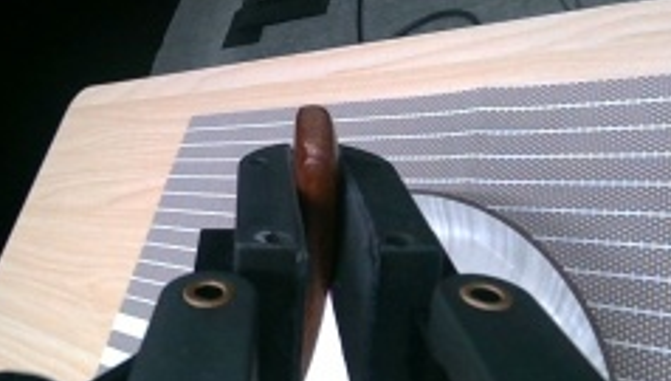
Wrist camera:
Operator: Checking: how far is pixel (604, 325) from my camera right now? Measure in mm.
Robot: approximately 248 millimeters
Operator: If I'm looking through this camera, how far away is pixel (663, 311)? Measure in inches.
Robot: approximately 9.5 inches
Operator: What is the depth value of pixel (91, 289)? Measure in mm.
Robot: approximately 429 millimeters
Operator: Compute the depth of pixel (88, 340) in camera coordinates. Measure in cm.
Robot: approximately 40.7 centimeters
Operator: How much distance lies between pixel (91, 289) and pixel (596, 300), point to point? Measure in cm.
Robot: approximately 32.8 centimeters
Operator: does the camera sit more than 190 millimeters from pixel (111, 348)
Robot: yes
